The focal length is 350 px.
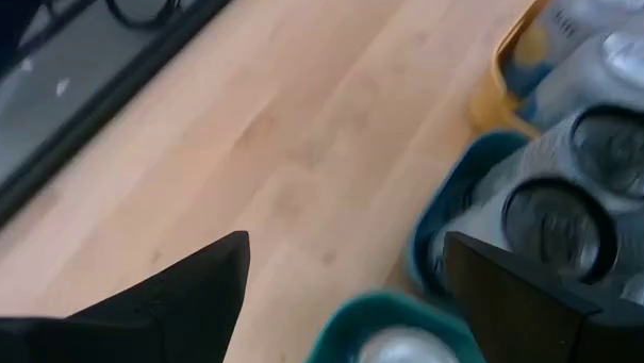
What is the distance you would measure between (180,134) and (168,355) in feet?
1.008

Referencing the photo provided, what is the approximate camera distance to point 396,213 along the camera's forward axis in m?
0.319

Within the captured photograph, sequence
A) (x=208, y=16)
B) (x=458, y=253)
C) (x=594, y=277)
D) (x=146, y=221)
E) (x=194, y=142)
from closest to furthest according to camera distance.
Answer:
(x=458, y=253) → (x=594, y=277) → (x=146, y=221) → (x=194, y=142) → (x=208, y=16)

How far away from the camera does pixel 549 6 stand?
0.284 meters

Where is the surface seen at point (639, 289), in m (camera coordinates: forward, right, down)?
(0.159, 0.149, 0.050)

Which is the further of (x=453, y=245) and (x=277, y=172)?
(x=277, y=172)

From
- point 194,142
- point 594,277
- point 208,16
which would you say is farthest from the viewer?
point 208,16

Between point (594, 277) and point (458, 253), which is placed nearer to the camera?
point (458, 253)

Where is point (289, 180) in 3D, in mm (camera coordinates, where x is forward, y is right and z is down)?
(325, -31, -1)

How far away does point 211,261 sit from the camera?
0.081 m

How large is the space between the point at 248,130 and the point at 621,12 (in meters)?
0.312

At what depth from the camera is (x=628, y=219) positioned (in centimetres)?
18.7

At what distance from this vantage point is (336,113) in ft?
1.149

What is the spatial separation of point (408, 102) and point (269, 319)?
0.248 meters

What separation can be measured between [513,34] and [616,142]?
191mm

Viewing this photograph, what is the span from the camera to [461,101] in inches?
14.18

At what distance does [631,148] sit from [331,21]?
306 mm

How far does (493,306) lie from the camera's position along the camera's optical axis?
0.081m

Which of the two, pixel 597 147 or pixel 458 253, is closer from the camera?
pixel 458 253

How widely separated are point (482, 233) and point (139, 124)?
0.320 meters

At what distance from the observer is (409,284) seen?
0.980 feet

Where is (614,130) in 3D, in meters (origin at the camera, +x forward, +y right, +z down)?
(0.175, 0.150, -0.026)

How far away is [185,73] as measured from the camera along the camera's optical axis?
0.359m
